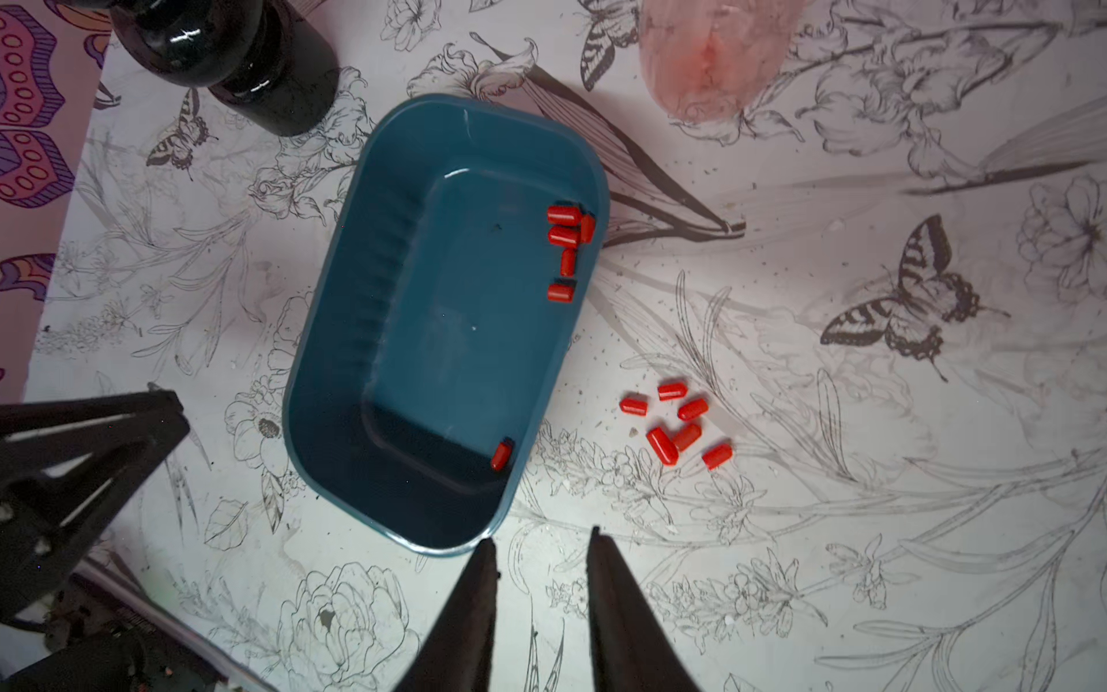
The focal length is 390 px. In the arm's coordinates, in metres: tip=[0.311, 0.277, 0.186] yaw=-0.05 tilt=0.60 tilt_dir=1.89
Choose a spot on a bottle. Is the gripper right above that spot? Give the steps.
Bottle: pixel (244, 49)
Spot straight below the gripper: (608, 442)
Error right in the image ≈ -0.236 m
Error up in the image ≈ 0.248 m
Image right, in the arm's axes = (cos(yaw), sin(yaw)) = (cos(-0.05), sin(-0.05)) = (0.999, -0.050)
Image up, in the arm's axes = (-sin(yaw), cos(yaw)) = (0.050, 0.999)
Move = error right × image right + error up × image up = -0.236 × (0.999, -0.050) + 0.248 × (0.050, 0.999) = (-0.223, 0.260) m
Target = tip + move = (0.311, 0.277) + (-0.223, 0.260) = (0.088, 0.537) m
Distance to move = √((-0.223)² + 0.260²) = 0.343 m
Lined up (within 0.02 m)? 0.343 ≥ 0.02, so no
